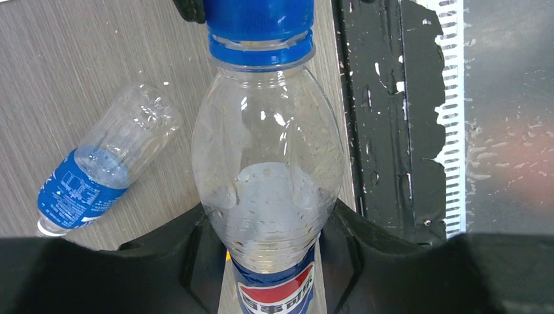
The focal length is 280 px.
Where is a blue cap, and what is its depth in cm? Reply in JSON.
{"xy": [257, 27], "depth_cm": 6.7}
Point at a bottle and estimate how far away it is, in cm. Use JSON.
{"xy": [268, 170], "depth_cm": 8.3}
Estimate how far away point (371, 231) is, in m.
0.09
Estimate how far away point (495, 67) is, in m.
0.31
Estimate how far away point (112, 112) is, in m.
0.27
